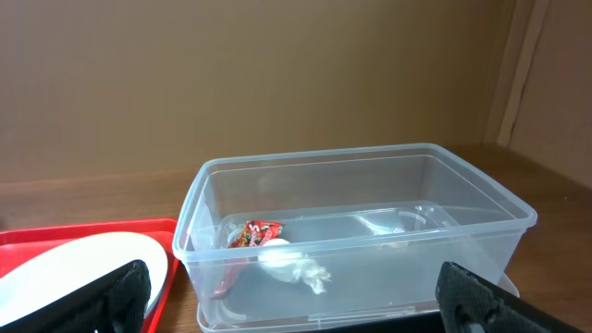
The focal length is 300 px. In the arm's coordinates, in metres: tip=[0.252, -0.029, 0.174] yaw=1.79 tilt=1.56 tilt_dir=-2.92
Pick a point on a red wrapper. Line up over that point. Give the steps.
Red wrapper: at (260, 231)
Where the gripper would land: below the picture
Error right in the picture ≈ -0.050 m
Error up in the picture ≈ 0.245 m
Picture right, in the arm's axes = (cos(yaw), sin(yaw)) = (cos(1.79), sin(1.79)) = (-0.217, 0.976)
Picture up, in the arm's axes = (-sin(yaw), cos(yaw)) = (-0.976, -0.217)
Move = error right * picture right + error up * picture up = -0.050 * (-0.217, 0.976) + 0.245 * (-0.976, -0.217) = (-0.228, -0.102) m
New position = tip + move = (0.252, -0.029) + (-0.228, -0.102) = (0.024, -0.131) m
Distance to move = sqrt((-0.228)^2 + (-0.102)^2) = 0.250 m
Lined up already (within 0.02 m)? 0.250 >= 0.02, so no
